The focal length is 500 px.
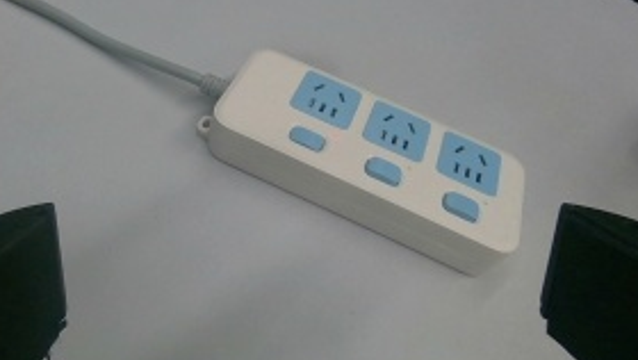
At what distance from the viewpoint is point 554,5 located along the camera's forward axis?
47.9cm

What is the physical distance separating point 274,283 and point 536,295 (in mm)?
143

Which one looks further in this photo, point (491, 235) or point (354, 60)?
point (354, 60)

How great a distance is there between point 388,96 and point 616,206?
0.524 feet

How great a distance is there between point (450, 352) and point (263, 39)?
226 millimetres

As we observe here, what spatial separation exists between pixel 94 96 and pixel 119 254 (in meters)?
0.10

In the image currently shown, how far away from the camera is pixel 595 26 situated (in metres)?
0.47

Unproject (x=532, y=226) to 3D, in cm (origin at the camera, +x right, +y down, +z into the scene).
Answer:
(12.3, 2.8, 30.6)

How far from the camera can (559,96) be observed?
39.5cm

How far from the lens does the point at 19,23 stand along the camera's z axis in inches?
11.15

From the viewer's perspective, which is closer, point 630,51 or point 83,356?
point 83,356

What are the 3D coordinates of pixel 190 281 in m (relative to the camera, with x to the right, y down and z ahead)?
(-0.060, 0.047, 0.222)

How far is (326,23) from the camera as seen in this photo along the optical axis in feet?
1.21

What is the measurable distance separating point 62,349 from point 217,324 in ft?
0.21

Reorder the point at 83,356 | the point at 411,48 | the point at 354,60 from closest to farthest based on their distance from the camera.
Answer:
the point at 83,356 < the point at 354,60 < the point at 411,48

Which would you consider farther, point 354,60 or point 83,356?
point 354,60

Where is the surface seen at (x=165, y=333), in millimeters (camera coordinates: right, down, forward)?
(-66, 66, 205)

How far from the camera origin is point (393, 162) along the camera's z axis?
0.26 m

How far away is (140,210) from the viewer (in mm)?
235

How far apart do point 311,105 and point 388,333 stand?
12.3 centimetres

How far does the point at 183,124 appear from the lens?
27.5cm

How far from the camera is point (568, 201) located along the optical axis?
337 millimetres

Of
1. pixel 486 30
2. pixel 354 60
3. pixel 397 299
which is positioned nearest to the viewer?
pixel 397 299
